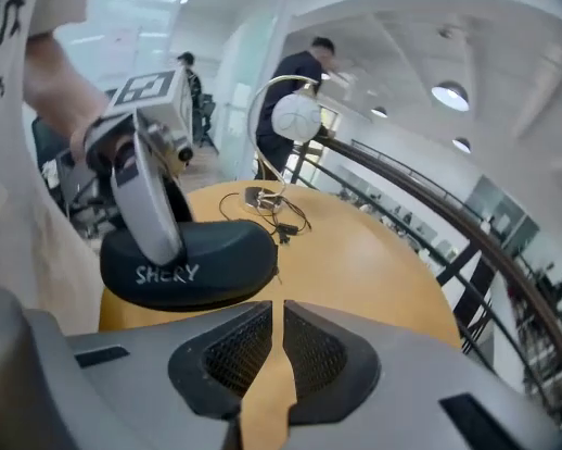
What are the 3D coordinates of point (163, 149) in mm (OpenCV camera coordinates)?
(-119, -77, 135)

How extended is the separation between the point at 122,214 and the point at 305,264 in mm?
368

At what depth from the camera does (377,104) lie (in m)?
3.887

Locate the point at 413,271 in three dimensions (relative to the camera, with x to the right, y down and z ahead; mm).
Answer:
(494, 172, 507)

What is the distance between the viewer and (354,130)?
16.344 feet

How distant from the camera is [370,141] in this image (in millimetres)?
4898

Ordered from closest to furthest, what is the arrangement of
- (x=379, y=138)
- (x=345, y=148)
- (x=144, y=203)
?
1. (x=144, y=203)
2. (x=345, y=148)
3. (x=379, y=138)

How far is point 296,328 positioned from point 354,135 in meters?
6.556

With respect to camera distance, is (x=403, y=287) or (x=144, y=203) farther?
(x=403, y=287)

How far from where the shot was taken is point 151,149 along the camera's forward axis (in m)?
0.122

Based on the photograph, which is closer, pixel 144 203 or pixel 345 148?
pixel 144 203

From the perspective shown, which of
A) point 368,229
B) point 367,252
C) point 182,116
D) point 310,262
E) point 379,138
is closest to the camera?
point 182,116

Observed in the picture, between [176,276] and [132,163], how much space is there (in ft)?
0.324

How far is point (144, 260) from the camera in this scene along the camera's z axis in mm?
105

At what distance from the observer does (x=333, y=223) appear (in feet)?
1.955

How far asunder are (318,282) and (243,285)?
290mm

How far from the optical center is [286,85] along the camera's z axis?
0.846 meters

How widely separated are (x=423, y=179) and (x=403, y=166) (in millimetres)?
778

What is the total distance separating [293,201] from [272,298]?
0.410 meters

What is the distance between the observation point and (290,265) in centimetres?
38.2

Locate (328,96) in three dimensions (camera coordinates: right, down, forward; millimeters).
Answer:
(1368, -3639, 3854)

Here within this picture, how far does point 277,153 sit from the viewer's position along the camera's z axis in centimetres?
112.5

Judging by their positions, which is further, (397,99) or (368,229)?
(397,99)
